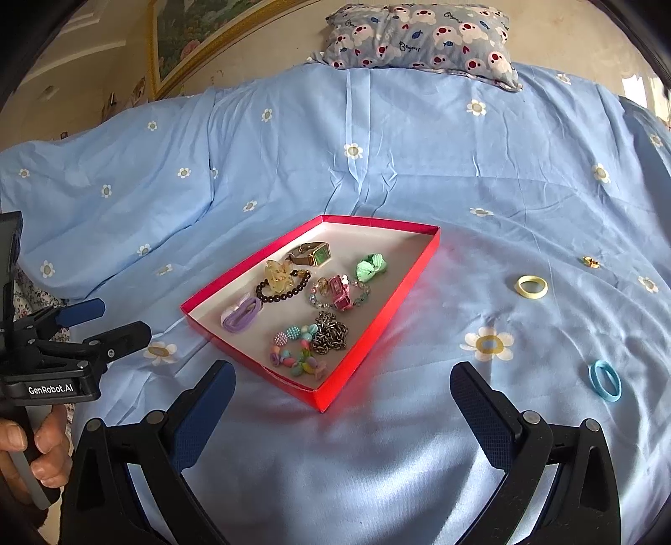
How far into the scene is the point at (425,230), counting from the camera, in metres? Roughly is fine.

0.35 m

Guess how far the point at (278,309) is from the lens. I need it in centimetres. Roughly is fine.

27 cm

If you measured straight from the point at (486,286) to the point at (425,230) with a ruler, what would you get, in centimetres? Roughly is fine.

13 cm

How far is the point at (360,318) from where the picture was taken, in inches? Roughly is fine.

9 in

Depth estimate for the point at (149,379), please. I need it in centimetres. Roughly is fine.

18 cm

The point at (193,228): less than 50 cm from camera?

No

